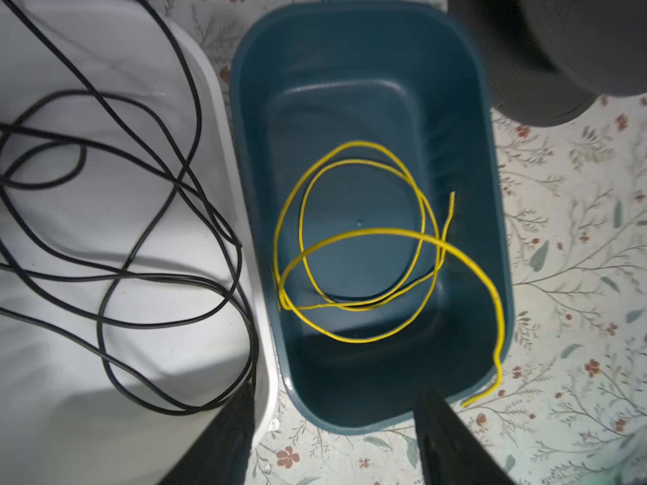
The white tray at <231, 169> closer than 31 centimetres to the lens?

Yes.

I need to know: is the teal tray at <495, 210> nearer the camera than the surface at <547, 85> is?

Yes.

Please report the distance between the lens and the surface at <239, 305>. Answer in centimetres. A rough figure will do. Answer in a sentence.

Seen from the camera, the surface at <239, 305> lies at a depth of 22 centimetres.

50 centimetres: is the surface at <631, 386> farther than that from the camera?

No.

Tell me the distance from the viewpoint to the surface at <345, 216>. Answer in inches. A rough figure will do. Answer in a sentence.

From where the picture was taken, the surface at <345, 216> is about 9 inches away.

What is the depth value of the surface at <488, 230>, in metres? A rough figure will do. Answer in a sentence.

Looking through the camera, the surface at <488, 230> is about 0.20 metres away.

